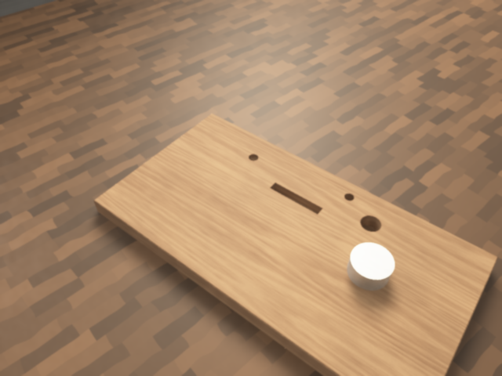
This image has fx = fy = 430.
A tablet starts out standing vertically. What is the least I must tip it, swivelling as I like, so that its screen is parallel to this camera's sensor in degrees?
47
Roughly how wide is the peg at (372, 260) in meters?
0.02
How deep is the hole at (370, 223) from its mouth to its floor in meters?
0.01
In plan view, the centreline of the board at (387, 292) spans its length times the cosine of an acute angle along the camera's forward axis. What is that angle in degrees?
53
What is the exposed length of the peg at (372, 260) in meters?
0.01
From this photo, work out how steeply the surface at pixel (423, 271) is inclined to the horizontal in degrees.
0
